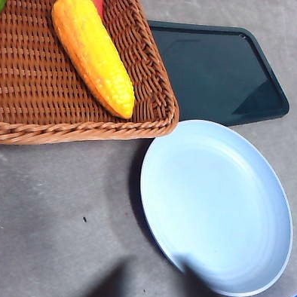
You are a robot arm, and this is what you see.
**Question:** The gripper should point straight at the corn @ (93, 55). How far must it move in each in-plane direction? I need it in metres.
**Answer:** Left by 0.059 m, up by 0.069 m.

**Question:** What distance is the basket @ (59, 130) from the camera at? I need it in metres.
**Answer:** 0.268 m.

**Question:** Tell me the horizontal and vertical moves to align the end effector with the basket @ (59, 130). I need it in metres.
**Answer:** Left by 0.075 m, up by 0.014 m.

**Question:** If the hand keeps moving straight where it points, how far until the fingertips are level with the plate @ (214, 206)? I need it in metres.
**Answer:** 0.259 m.

**Question:** Relative to the gripper, is the plate @ (214, 206) on the left? Yes or no?
**Answer:** No.

**Question:** How far does the corn @ (93, 55) lie from the point of view of this shot? I need it in metres.
**Answer:** 0.331 m.

